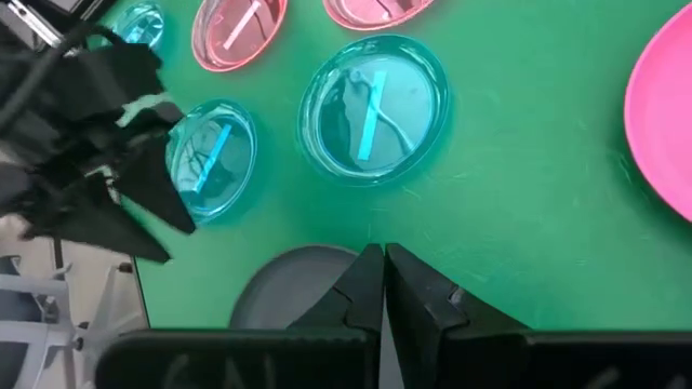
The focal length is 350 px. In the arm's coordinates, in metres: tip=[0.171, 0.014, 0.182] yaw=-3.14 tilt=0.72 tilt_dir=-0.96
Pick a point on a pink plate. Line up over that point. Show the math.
Pink plate: pixel (660, 88)
Where the gripper would land: (469, 266)
Error right in the picture ≈ 0.134 m
Error up in the picture ≈ 0.119 m
Picture right, in the arm's axes = (cos(yaw), sin(yaw)) = (cos(-3.14), sin(-3.14)) = (-1.000, -0.002)
Picture up, in the arm's axes = (-sin(yaw), cos(yaw)) = (0.002, -1.000)
Move = error right × picture right + error up × picture up = 0.134 × (-1.000, -0.002) + 0.119 × (0.002, -1.000) = (-0.134, -0.119) m
Target = tip + move = (0.171, 0.014) + (-0.134, -0.119) = (0.037, -0.105) m
Length of the move = √((-0.134)² + (-0.119)²) = 0.179 m
Lined up to begin with (within 0.02 m)? 0.179 ≥ 0.02, so no
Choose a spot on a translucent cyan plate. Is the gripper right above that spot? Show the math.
Translucent cyan plate: pixel (375, 98)
Where the gripper would land: (469, 266)
Error right in the picture ≈ -0.079 m
Error up in the picture ≈ 0.166 m
Picture right, in the arm's axes = (cos(yaw), sin(yaw)) = (cos(-3.14), sin(-3.14)) = (-1.000, -0.002)
Picture up, in the arm's axes = (-sin(yaw), cos(yaw)) = (0.002, -1.000)
Move = error right × picture right + error up × picture up = -0.079 × (-1.000, -0.002) + 0.166 × (0.002, -1.000) = (0.079, -0.166) m
Target = tip + move = (0.171, 0.014) + (0.079, -0.166) = (0.250, -0.152) m
Length of the move = √(0.079² + (-0.166)²) = 0.184 m
Lined up (within 0.02 m)? 0.184 ≥ 0.02, so no
